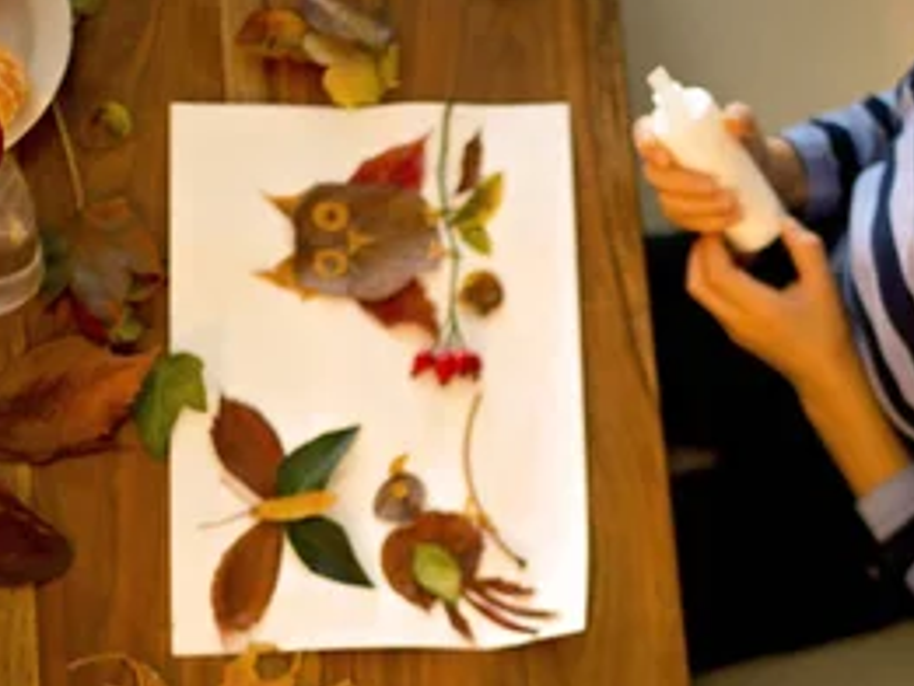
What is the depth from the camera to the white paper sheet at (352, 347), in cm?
103.2
